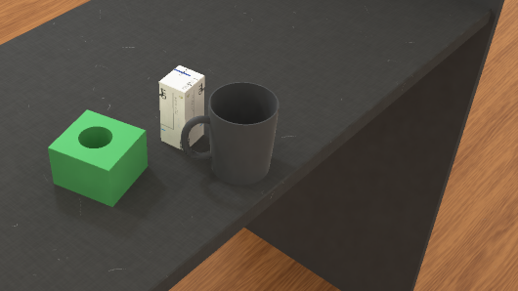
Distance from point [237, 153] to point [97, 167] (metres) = 0.176
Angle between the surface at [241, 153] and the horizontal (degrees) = 87
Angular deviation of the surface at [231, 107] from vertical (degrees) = 2
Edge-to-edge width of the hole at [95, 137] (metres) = 0.044
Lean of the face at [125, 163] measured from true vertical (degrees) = 0
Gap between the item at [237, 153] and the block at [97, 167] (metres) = 0.046
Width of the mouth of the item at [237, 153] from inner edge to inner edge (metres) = 0.085
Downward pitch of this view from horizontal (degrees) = 41
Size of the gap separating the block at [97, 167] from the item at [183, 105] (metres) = 0.052
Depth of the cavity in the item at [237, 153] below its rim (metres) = 0.103
